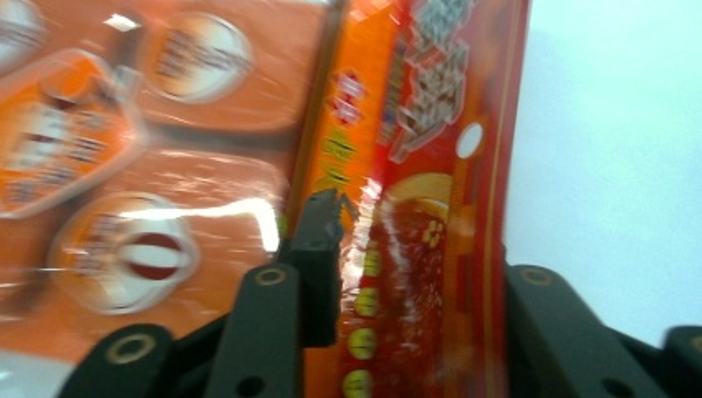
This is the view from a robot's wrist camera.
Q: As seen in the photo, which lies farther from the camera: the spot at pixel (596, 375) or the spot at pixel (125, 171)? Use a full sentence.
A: Of the two, the spot at pixel (596, 375) and the spot at pixel (125, 171), the farther is the spot at pixel (125, 171).
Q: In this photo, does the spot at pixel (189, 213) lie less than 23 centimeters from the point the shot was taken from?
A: Yes
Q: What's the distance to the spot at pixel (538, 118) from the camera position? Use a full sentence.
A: The z-distance from the camera to the spot at pixel (538, 118) is 13.5 centimeters.
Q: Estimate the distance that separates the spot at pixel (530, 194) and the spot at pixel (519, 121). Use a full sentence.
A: The real-world distance between the spot at pixel (530, 194) and the spot at pixel (519, 121) is approximately 2.9 centimeters.
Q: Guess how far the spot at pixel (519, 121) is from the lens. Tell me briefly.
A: The spot at pixel (519, 121) sits 13.6 centimeters from the camera.
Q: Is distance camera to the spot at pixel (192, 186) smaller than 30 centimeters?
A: Yes
